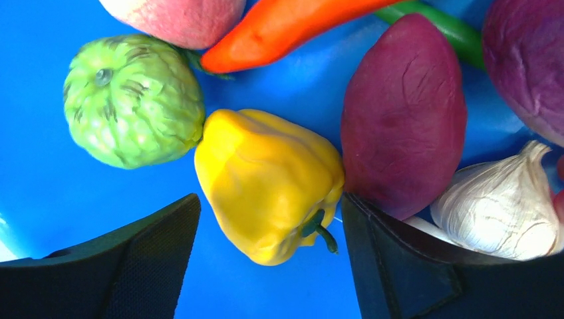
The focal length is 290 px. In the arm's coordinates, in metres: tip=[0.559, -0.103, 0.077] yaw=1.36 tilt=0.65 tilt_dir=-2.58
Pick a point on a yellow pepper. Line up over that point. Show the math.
Yellow pepper: pixel (263, 165)
Going straight down, the gripper lands at: (270, 198)
Offset right in the image: about 0.005 m (measured in the arm's xy plane; from this camera angle, the point appears left of the landing spot)
Offset up in the image: about 0.026 m
Image right, in the arm's axes = (cos(yaw), sin(yaw)) = (cos(1.36), sin(1.36)) = (0.209, 0.978)
Image up, in the arm's axes = (-sin(yaw), cos(yaw)) = (-0.978, 0.209)
Move = offset right * image right + offset up * image up = 0.005 * (0.209, 0.978) + 0.026 * (-0.978, 0.209) = (-0.024, 0.010) m
Target = tip + move = (0.559, -0.103) + (-0.024, 0.010) = (0.535, -0.093) m
Length of the move = sqrt((-0.024)^2 + 0.010^2) = 0.026 m
Lined up to begin with (within 0.02 m)? 0.026 >= 0.02, so no
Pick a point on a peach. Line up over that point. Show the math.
Peach: pixel (179, 16)
Going straight down, the gripper lands at: (270, 198)
Offset right in the image: about -0.041 m
Offset up in the image: about 0.084 m
Image right, in the arm's axes = (cos(yaw), sin(yaw)) = (cos(1.36), sin(1.36)) = (0.209, 0.978)
Image up, in the arm's axes = (-sin(yaw), cos(yaw)) = (-0.978, 0.209)
Move = offset right * image right + offset up * image up = -0.041 * (0.209, 0.978) + 0.084 * (-0.978, 0.209) = (-0.091, -0.023) m
Target = tip + move = (0.559, -0.103) + (-0.091, -0.023) = (0.468, -0.126) m
Length of the move = sqrt((-0.091)^2 + (-0.023)^2) = 0.094 m
Lined up to begin with (within 0.02 m)? 0.094 >= 0.02, so no
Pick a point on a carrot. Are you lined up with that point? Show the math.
Carrot: pixel (279, 30)
Going straight down, the gripper lands at: (270, 198)
Offset right in the image: about 0.004 m
Offset up in the image: about 0.080 m
Image right, in the arm's axes = (cos(yaw), sin(yaw)) = (cos(1.36), sin(1.36)) = (0.209, 0.978)
Image up, in the arm's axes = (-sin(yaw), cos(yaw)) = (-0.978, 0.209)
Move = offset right * image right + offset up * image up = 0.004 * (0.209, 0.978) + 0.080 * (-0.978, 0.209) = (-0.077, 0.021) m
Target = tip + move = (0.559, -0.103) + (-0.077, 0.021) = (0.482, -0.082) m
Length of the move = sqrt((-0.077)^2 + 0.021^2) = 0.080 m
Lined up (within 0.02 m)? 0.080 >= 0.02, so no
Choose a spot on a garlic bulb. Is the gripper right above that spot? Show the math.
Garlic bulb: pixel (499, 212)
Going straight down, the gripper lands at: (270, 198)
Offset right in the image: about 0.097 m
Offset up in the image: about 0.015 m (measured in the arm's xy plane; from this camera angle, the point appears below the landing spot)
Image right, in the arm's axes = (cos(yaw), sin(yaw)) = (cos(1.36), sin(1.36)) = (0.209, 0.978)
Image up, in the arm's axes = (-sin(yaw), cos(yaw)) = (-0.978, 0.209)
Move = offset right * image right + offset up * image up = 0.097 * (0.209, 0.978) + 0.015 * (-0.978, 0.209) = (0.006, 0.098) m
Target = tip + move = (0.559, -0.103) + (0.006, 0.098) = (0.565, -0.005) m
Length of the move = sqrt(0.006^2 + 0.098^2) = 0.098 m
Lined up (within 0.02 m)? 0.098 >= 0.02, so no
